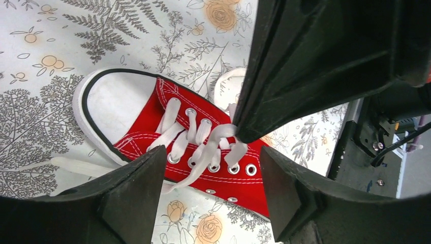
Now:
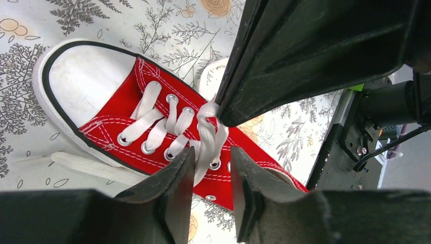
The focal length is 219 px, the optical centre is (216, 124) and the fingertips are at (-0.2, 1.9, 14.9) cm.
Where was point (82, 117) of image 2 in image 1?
[116, 135]
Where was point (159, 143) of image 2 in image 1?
[182, 153]
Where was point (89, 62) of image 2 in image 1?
[118, 87]
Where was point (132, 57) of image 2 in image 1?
[153, 78]
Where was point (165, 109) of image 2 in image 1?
[186, 121]
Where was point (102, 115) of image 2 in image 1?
[132, 132]
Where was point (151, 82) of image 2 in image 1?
[171, 99]
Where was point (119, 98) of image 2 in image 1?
[145, 115]
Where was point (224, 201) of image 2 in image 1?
[245, 202]
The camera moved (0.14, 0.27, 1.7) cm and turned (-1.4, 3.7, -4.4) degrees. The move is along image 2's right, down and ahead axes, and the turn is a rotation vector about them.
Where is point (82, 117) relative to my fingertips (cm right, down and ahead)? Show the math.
Same point in image 1: (116, 135)
Lens distortion: small
Corrected for the turn = (116, 135) rotated by (1.4, -3.7, 4.4) degrees = (98, 121)
Parallax in x = 98 − 82 = 16 px
Pixels from centre = 98 − 216 = -118 px
Depth = (focal length × move right − pixels from centre × move ahead) / parallax = (219 × 0.14 − (-118) × 1.7) / 16 = (30.66 − (-200.6)) / 16 = 231.26 / 16 = 14.5 cm
Right of the camera = (x − centre x) × depth / focal length = (82 − 216) × 14.5 / 219 = -8.9 cm
Down from the camera = (y − centre y) × depth / focal length = (117 − 124) × 14.5 / 219 = -0.5 cm
From the fingertips = (right, down, depth) − fingertips = (-8.9, -0.5, 14.5) − (-0.2, 1.9, 14.9) = (-8.7, -2.4, -0.4) cm
Between the fingers? no
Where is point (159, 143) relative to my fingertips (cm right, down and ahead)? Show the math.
Same point in image 1: (182, 153)
Lens distortion: small
Corrected for the turn = (182, 153) rotated by (1.4, -3.7, 4.4) degrees = (166, 145)
Parallax in x = 166 − 159 = 7 px, too small to triangulate
Estimated depth ≈ 15.0 cm
Right of the camera = (x − centre x) × depth / focal length = (159 − 216) × 15.0 / 219 = -3.9 cm
Down from the camera = (y − centre y) × depth / focal length = (143 − 124) × 15.0 / 219 = 1.3 cm
From the fingertips = (right, down, depth) − fingertips = (-3.9, 1.3, 15.0) − (-0.2, 1.9, 14.9) = (-3.7, -0.6, 0.1) cm
Between the fingers? maybe
